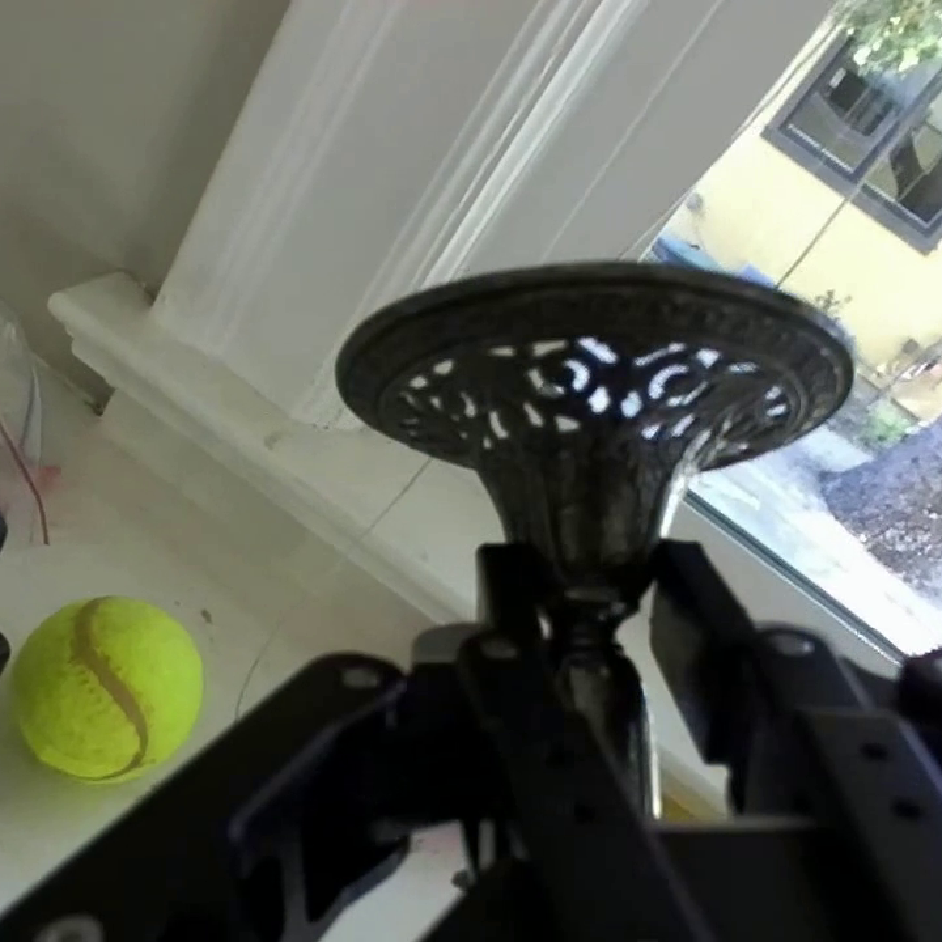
The yellow-green tennis ball has a width of 6.1 cm.
A straight line from the dark filigree stand at (x=594, y=381) to the yellow-green tennis ball at (x=106, y=678) would be 22.2 cm long.
In this image, the depth of the yellow-green tennis ball is roughly 31.2 cm.
The dark filigree stand at (x=594, y=381) appears at a camera distance of 15.1 cm.
